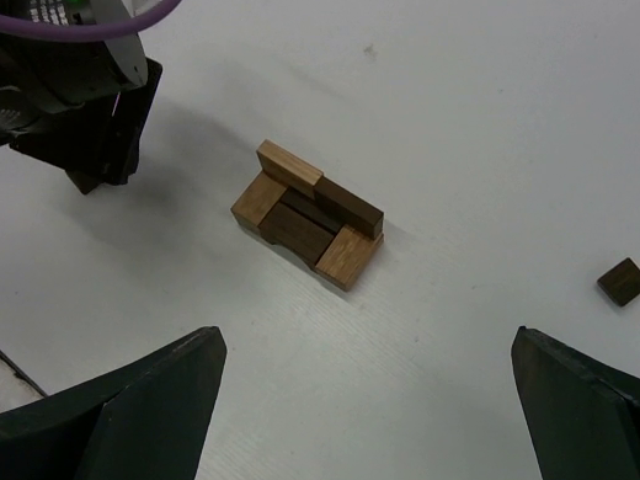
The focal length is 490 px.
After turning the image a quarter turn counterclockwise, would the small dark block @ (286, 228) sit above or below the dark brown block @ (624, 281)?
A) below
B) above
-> A
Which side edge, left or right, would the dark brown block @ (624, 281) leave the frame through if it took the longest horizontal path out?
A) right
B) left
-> B
